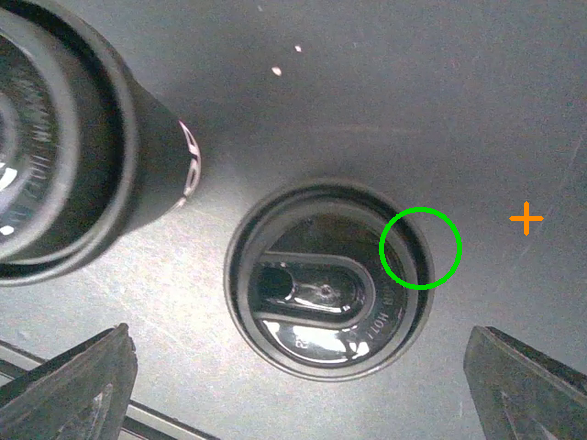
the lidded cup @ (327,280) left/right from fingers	Right by 0.011 m
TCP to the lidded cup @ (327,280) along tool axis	0.046 m
